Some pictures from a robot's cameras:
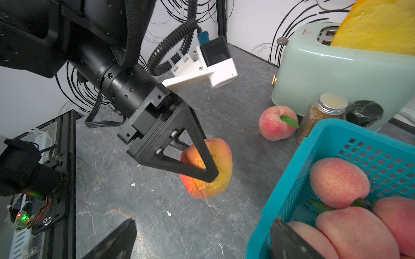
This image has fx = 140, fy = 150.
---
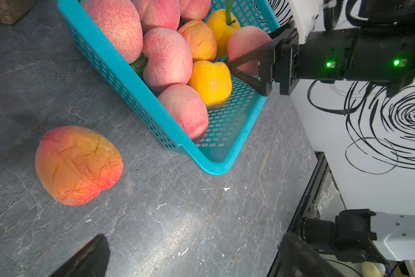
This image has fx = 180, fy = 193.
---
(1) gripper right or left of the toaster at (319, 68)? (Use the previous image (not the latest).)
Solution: left
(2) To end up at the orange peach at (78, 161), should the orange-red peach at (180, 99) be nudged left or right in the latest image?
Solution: left
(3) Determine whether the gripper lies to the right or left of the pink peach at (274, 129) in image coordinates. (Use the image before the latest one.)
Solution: left
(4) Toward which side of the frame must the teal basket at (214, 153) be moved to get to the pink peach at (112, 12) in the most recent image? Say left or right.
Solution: left
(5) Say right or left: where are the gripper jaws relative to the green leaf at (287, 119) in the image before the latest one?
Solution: left
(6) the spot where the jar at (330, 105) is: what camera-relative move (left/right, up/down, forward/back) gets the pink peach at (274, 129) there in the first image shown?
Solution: right: 6.9 centimetres, then up: 3.8 centimetres, then back: 5.8 centimetres
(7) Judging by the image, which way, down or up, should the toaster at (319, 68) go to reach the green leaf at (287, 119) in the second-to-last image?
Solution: down
